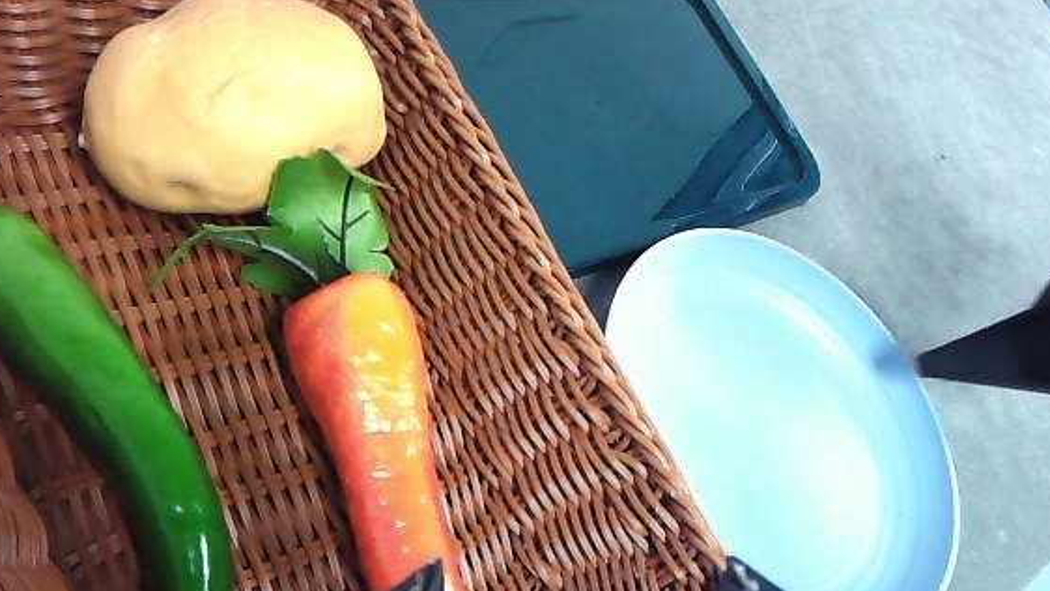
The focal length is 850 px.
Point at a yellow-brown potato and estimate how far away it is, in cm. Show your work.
Pixel: (236, 94)
Edges: (91, 160), (363, 45)
Span in pixels = √((363 - 91)² + (160 - 45)²) = 295 px
Actual span ≈ 9.1 cm
Depth = focal length · actual span / span in pixels = 850 · 9.1 / 295 = 26.2 cm
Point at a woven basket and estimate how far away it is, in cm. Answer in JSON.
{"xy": [570, 530], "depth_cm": 29.2}
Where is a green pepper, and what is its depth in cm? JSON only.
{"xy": [113, 425], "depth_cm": 22.2}
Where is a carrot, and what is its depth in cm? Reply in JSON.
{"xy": [374, 461], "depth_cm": 25.2}
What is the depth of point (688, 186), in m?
0.447
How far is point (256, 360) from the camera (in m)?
0.279
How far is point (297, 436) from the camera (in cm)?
27.5
